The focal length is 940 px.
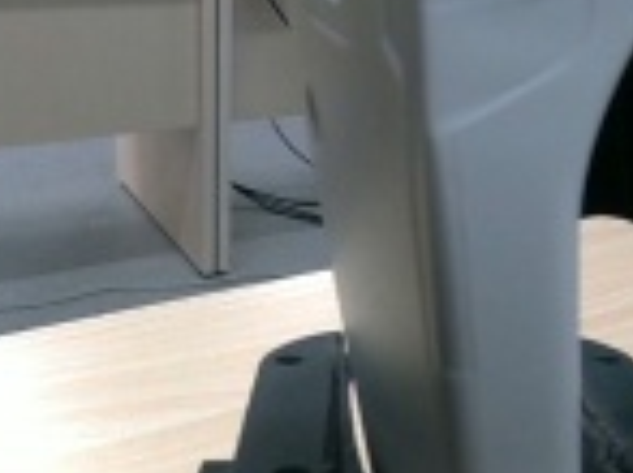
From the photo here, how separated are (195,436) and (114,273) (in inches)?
61.57

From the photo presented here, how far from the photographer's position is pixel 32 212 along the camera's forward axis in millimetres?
2221

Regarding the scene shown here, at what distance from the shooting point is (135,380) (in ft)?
1.638

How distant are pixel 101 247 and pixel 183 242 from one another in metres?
0.184

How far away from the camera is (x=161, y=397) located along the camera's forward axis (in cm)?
48.7

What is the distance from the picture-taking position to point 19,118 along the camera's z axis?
1670 mm

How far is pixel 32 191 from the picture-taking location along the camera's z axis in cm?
233.9

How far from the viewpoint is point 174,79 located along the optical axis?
176.6cm

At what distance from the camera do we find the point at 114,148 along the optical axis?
8.492 feet

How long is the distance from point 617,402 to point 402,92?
0.047 metres

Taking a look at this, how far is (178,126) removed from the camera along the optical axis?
1812 mm

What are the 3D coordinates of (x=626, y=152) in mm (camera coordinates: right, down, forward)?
(513, -137, 1540)

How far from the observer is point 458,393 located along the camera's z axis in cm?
6.3

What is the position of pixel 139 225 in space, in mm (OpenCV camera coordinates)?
(-403, -20, 2186)

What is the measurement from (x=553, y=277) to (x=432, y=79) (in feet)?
0.052

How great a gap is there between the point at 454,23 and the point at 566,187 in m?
0.013

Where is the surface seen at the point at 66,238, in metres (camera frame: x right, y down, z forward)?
(-0.550, 0.010, 2.108)
